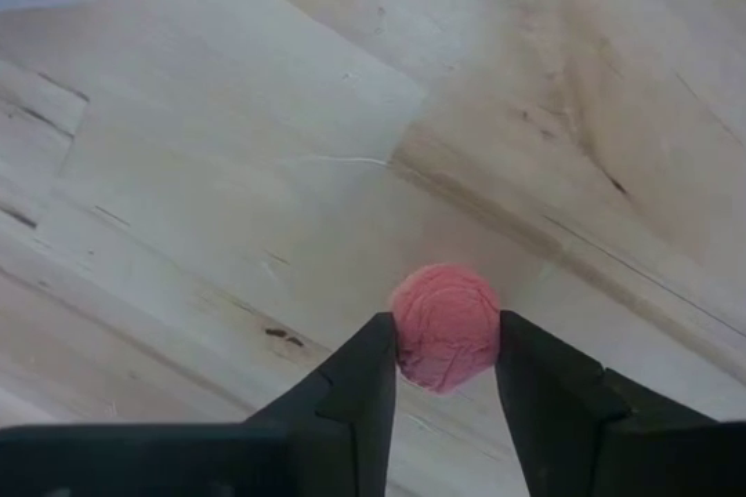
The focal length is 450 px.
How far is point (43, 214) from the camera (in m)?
0.121
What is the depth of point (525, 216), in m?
0.116
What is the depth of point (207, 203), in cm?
11.8
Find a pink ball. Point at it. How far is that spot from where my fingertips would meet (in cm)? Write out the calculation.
Where the fingertips would meet: at (446, 327), depth ~ 10.9 cm
Pink ball: at (445, 301), depth ~ 10.2 cm
Forward = object depth - fingertip depth = 10.2 - 10.9 = -0.7 cm
Right of the fingertips ~ -0.1 cm
Down from the fingertips ~ -0.7 cm
Straight-line distance = sqrt(forward**2 + right**2 + down**2) = sqrt((-0.7)**2 + (-0.1)**2 + (-0.7)**2) = 1.0 cm
